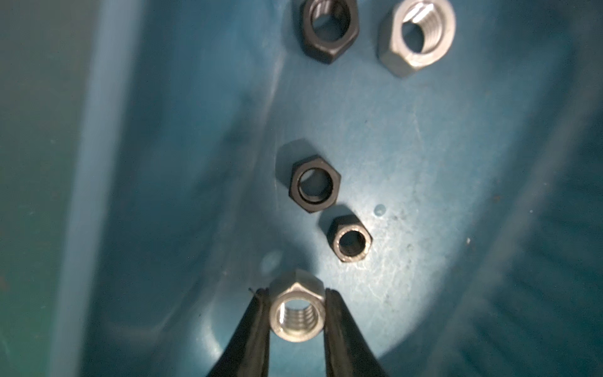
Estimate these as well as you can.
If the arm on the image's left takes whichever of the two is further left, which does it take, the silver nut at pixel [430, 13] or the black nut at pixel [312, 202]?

the black nut

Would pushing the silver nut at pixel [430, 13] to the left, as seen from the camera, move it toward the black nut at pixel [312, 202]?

yes

